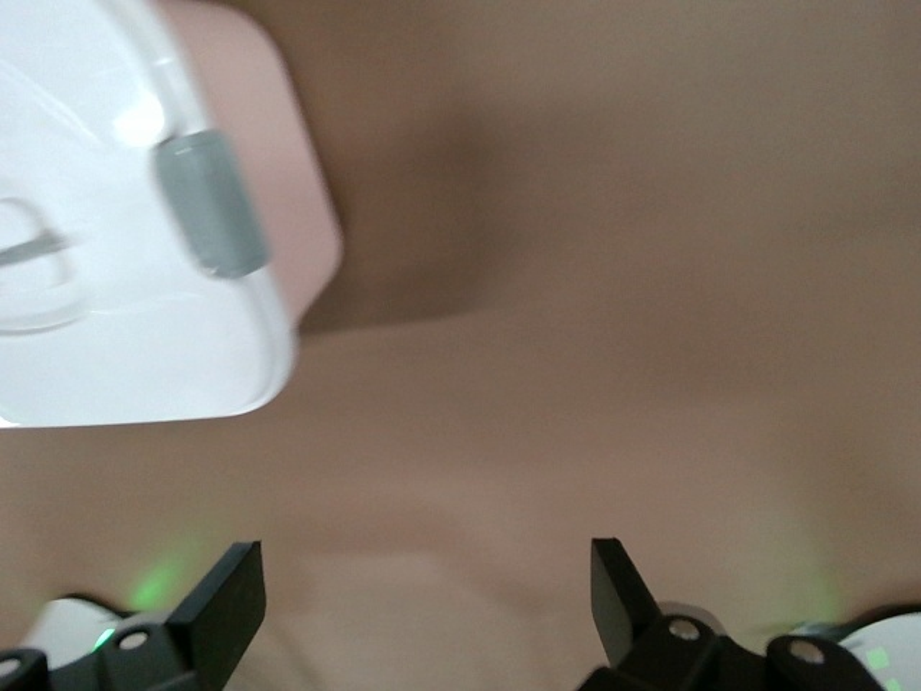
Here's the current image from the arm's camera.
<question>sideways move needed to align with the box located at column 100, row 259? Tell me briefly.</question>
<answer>I'd say 176 millimetres left.</answer>
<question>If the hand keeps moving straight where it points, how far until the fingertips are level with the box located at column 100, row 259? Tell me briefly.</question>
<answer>135 millimetres ahead.</answer>
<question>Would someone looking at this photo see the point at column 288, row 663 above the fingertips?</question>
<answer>No.</answer>
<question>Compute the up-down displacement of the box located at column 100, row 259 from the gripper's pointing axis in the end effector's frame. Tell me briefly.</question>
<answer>Around 90 millimetres up, I think.</answer>
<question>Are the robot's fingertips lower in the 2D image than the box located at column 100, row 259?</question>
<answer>Yes.</answer>
